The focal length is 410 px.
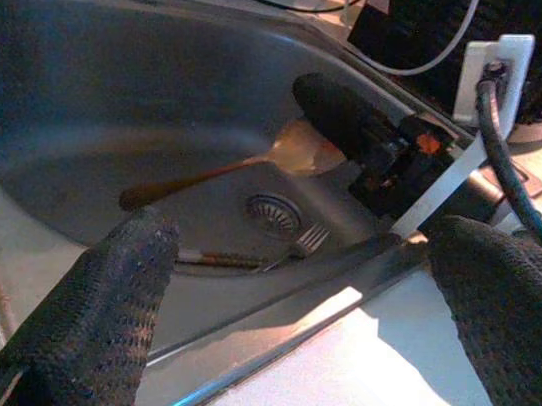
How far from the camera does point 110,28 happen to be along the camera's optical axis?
0.425 meters

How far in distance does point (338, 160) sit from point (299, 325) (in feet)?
0.402

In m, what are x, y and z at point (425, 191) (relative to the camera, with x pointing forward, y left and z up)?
(0.252, -0.096, 0.007)

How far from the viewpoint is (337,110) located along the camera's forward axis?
0.263 m

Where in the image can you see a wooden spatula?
[230, 170]

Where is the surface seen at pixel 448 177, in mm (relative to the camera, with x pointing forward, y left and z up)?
(224, -98, 14)

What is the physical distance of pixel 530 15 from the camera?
44.0 cm

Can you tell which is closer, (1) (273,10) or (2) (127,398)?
(2) (127,398)

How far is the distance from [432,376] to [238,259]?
301 millimetres

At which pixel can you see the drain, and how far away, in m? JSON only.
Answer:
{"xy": [274, 213], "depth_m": 0.580}

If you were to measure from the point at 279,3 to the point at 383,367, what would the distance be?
1.955 feet

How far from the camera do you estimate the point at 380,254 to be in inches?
10.33

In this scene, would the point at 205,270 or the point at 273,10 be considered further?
the point at 273,10

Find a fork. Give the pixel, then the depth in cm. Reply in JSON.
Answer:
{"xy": [301, 244], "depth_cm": 55.1}

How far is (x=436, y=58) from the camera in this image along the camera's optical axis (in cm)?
51.4

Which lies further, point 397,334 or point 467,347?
point 397,334

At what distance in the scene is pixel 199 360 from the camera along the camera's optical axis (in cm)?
16.2

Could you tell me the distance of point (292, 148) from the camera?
0.290 meters

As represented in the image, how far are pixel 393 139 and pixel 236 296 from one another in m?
0.136

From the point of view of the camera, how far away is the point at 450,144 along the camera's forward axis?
0.242 meters
